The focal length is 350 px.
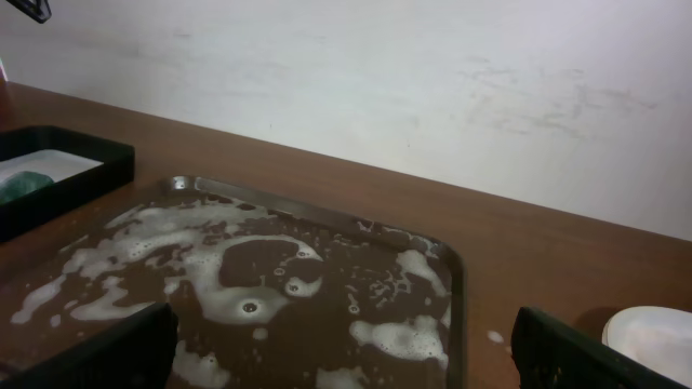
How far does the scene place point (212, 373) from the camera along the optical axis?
0.258 meters

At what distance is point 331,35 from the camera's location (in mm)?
572

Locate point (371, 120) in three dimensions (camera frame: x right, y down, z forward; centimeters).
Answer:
(5.0, -12.7, 61.1)

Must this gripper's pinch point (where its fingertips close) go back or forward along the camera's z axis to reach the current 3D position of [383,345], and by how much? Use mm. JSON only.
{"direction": "forward", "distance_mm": 202}

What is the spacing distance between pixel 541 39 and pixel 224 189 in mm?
492

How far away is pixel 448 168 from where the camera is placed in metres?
0.607

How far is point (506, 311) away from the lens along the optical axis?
0.354 meters

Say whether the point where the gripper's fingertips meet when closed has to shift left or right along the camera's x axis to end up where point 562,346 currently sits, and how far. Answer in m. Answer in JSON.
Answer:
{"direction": "right", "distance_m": 0.047}

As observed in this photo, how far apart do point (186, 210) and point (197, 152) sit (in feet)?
0.651

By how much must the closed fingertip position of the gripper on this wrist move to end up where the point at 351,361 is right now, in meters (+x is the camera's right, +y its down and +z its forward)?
(0.008, 0.100, 0.185)

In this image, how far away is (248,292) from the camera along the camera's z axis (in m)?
0.332

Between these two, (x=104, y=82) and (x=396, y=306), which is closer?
(x=396, y=306)

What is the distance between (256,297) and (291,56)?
0.436m

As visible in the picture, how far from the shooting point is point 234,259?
1.209ft

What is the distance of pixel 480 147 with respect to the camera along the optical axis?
57.6 centimetres

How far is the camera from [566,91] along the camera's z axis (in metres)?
0.507

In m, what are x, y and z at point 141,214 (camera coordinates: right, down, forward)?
(-0.244, 0.025, 0.422)

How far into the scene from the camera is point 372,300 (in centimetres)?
34.1

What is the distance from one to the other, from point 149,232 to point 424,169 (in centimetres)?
43.6

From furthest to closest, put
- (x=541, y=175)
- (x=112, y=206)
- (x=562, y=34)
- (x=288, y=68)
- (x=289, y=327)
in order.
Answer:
(x=288, y=68) → (x=541, y=175) → (x=562, y=34) → (x=112, y=206) → (x=289, y=327)

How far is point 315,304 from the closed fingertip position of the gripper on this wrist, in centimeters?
24.5

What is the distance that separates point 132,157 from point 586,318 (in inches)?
23.06

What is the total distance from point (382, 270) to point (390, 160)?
0.291m

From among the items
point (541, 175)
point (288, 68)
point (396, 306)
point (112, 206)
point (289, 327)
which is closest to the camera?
point (289, 327)

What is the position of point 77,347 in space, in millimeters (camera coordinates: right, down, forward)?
(-52, 30, 67)

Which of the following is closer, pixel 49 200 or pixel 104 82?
pixel 49 200

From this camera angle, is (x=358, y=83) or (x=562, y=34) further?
(x=358, y=83)
